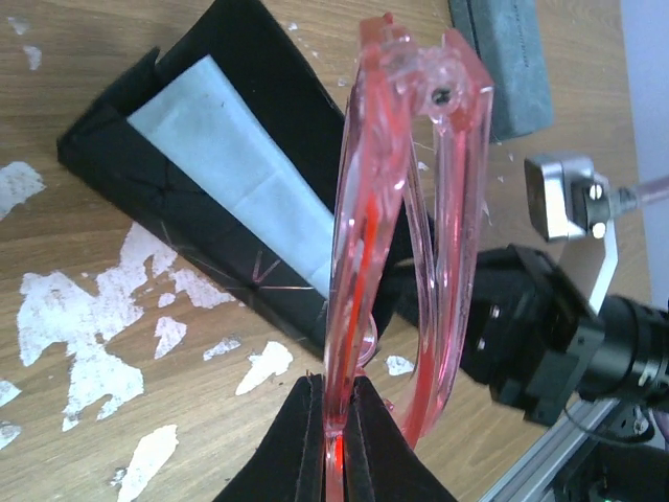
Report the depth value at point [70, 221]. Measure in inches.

From the viewpoint of this photo, point [70, 221] is 6.2 in away.

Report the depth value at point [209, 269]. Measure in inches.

From the viewpoint of this photo, point [209, 269] is 7.1 in away.

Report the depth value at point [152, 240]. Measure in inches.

From the viewpoint of this photo, point [152, 240] is 6.9 in away.

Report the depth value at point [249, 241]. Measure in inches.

From the viewpoint of this photo, point [249, 241] is 7.0 in away.

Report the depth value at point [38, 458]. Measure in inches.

From the viewpoint of this photo, point [38, 458] is 5.9 in away.

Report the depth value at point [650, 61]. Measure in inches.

From the viewpoint of this photo, point [650, 61] is 22.5 in away.

